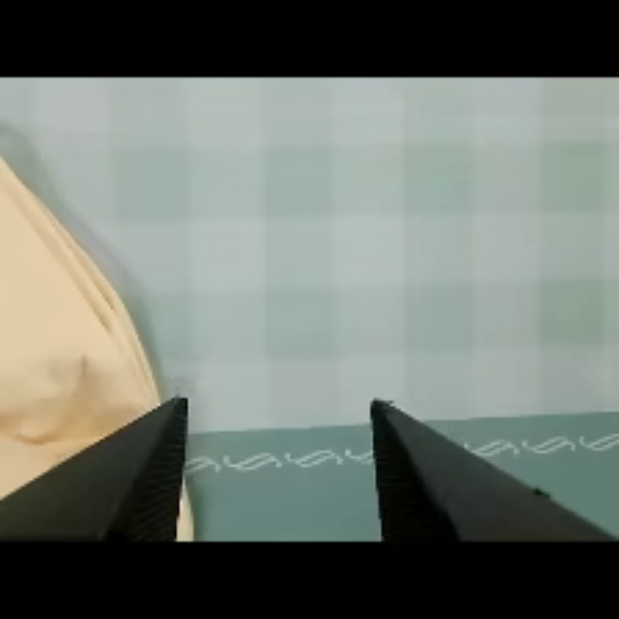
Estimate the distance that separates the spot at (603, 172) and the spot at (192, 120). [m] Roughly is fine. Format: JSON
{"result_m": 0.23}
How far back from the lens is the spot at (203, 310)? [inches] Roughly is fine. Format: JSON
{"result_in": 14}
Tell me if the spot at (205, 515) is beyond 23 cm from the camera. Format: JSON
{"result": true}
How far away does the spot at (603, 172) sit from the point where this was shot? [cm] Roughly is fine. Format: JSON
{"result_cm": 37}
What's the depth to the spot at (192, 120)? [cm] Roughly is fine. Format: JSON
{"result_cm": 35}
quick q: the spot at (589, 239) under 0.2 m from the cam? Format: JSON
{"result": false}
